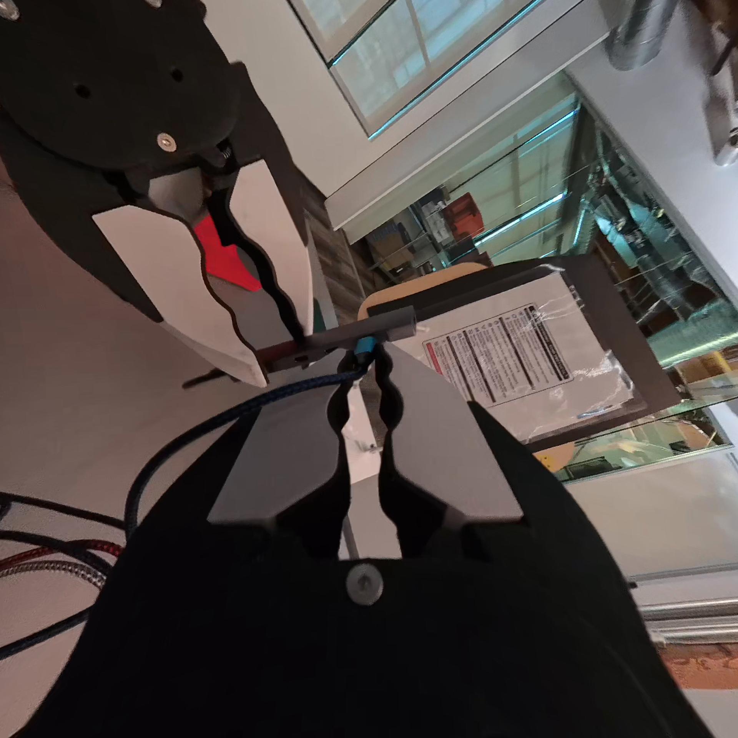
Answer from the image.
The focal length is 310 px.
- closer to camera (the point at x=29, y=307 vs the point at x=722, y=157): The point at x=29, y=307
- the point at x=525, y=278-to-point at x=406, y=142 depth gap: 260.4 cm
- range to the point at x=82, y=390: 25.9 cm
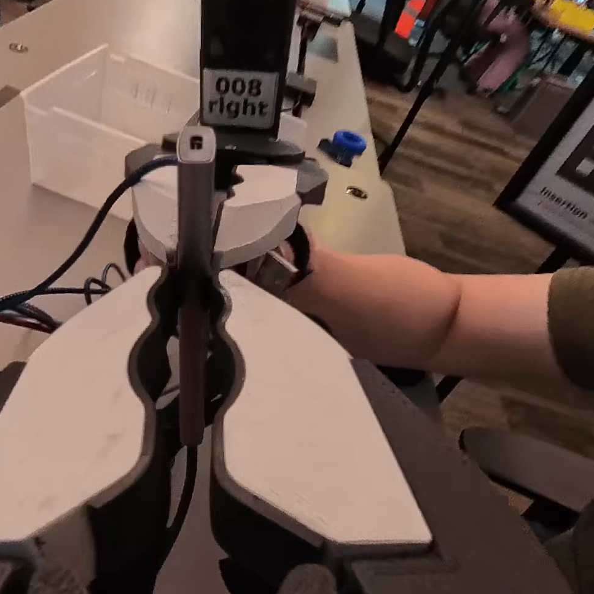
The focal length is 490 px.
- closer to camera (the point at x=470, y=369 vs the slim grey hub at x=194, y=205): The slim grey hub at x=194, y=205
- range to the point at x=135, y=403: 8.0 cm
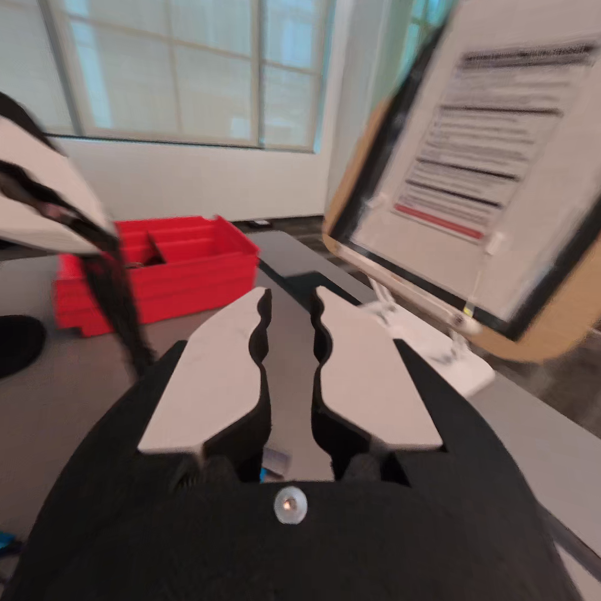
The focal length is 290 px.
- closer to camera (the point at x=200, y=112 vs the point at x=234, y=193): The point at x=200, y=112
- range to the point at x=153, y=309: 43.2 cm
